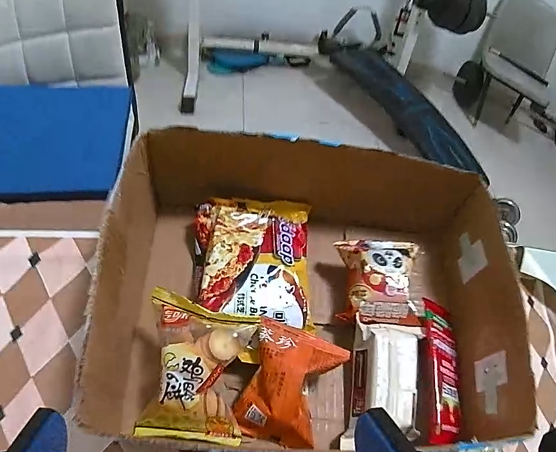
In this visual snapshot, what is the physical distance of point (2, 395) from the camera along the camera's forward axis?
257 millimetres

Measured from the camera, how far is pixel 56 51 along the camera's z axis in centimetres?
80.2

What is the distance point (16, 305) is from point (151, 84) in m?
1.74

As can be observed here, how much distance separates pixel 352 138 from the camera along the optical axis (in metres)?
1.72

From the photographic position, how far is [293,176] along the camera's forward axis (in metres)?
0.39

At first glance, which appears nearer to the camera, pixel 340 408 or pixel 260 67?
pixel 340 408

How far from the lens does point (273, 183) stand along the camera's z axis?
1.294ft

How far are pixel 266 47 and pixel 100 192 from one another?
4.773ft

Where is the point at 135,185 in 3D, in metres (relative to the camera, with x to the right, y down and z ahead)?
(-0.124, -0.039, 0.331)

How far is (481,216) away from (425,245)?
9.4 centimetres

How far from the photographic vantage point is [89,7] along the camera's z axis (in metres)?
0.75

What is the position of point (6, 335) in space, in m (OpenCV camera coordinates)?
(-0.249, 0.093, 0.289)

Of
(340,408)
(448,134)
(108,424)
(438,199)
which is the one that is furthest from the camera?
(448,134)

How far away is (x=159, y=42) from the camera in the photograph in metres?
1.93

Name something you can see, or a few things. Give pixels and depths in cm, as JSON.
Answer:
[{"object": "barbell rack", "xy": [193, 24], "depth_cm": 164.6}, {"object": "open cardboard box", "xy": [334, 185], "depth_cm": 39.6}, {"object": "blue cushion", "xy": [31, 147], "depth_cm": 73.4}, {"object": "orange triangular bag", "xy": [286, 385], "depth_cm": 27.8}, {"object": "red sachet", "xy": [441, 372], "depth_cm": 32.3}]

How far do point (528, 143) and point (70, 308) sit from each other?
2.59 meters

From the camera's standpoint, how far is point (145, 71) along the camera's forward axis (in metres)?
1.88

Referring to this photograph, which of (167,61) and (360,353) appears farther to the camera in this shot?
(167,61)
